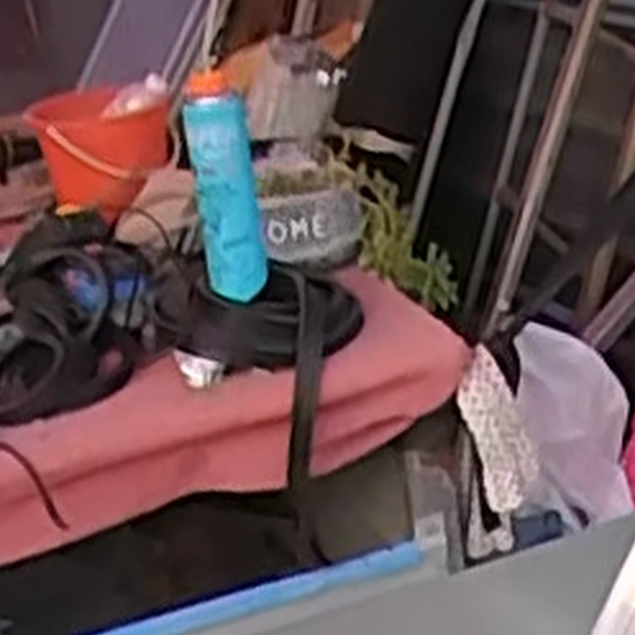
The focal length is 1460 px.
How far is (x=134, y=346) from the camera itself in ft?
5.71

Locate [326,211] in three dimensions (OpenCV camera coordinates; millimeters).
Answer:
(12, -139, 1919)

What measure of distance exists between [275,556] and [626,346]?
0.81m

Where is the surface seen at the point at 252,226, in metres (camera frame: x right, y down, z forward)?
(-0.074, -0.104, 1.672)

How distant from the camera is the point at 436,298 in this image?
1.97 meters

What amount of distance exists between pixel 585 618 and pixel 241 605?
0.54 m

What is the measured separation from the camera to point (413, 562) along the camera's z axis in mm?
1840

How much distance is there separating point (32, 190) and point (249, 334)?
1.12 metres

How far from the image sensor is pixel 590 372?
2.42 meters

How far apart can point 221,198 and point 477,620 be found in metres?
0.71

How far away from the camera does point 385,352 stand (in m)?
1.73

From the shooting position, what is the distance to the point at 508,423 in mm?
1755

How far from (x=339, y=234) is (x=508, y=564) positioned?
0.49 meters

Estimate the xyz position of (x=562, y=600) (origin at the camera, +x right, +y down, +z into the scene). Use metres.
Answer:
(0.339, 0.392, 1.993)

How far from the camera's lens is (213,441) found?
1635 millimetres

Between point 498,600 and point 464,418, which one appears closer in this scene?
point 464,418

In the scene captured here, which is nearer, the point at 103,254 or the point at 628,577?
the point at 628,577

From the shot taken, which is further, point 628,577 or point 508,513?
point 508,513

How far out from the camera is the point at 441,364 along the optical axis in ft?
5.69

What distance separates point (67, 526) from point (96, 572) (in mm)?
805

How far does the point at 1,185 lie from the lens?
2.62 meters
